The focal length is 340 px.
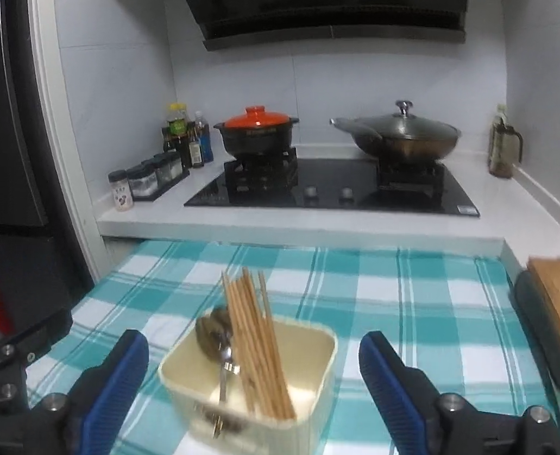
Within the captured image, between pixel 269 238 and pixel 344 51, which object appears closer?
pixel 269 238

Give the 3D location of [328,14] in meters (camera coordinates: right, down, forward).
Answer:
(0.169, -0.676, 0.901)

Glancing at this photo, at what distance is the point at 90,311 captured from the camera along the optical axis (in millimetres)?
576

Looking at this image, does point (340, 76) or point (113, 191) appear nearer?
point (113, 191)

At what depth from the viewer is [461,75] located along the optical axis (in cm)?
95.5

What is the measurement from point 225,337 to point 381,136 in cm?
59.2

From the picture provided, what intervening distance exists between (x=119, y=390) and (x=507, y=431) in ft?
0.40

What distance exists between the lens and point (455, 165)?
41.18 inches

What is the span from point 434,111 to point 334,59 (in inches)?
15.40

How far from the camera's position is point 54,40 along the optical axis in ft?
1.99

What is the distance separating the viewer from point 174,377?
1.060ft

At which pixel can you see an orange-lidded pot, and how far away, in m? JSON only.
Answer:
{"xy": [256, 133], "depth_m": 0.889}

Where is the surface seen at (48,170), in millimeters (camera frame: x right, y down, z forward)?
(-605, -160, 719)

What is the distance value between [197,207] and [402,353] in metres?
0.62

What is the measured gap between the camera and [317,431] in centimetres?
31.0

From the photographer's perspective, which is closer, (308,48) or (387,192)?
(387,192)

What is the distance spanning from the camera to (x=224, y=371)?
1.200ft

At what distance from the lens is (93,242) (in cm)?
84.1

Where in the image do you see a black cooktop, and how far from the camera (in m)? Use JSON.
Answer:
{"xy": [334, 190], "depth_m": 0.880}

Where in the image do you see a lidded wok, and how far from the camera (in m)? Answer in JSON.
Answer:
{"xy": [402, 136], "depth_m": 0.740}
